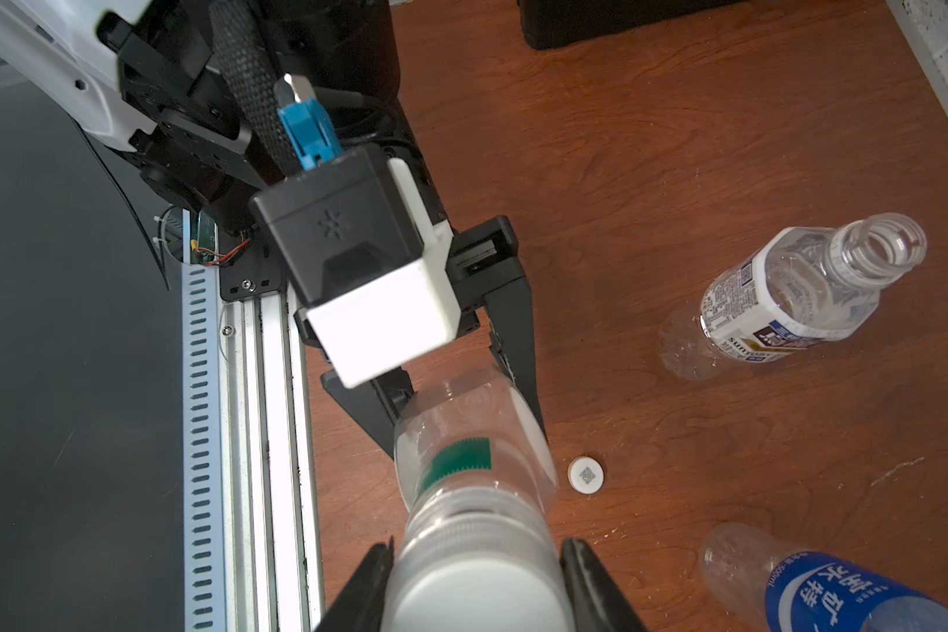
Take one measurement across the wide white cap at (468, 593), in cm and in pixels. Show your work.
Actual span: about 3.5 cm
Opposite edges: (386, 593), (565, 593)
Span in pixels = 565 - 386 = 179 px
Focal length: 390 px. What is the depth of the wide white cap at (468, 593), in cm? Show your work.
Distance = focal length * actual span / span in pixels = 390 * 3.5 / 179 = 7.6 cm
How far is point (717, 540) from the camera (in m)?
0.333
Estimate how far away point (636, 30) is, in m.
0.451
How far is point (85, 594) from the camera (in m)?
0.377
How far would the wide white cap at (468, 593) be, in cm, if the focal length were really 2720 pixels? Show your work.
Distance = focal length * actual span / span in pixels = 2720 * 3.5 / 179 = 53.2 cm
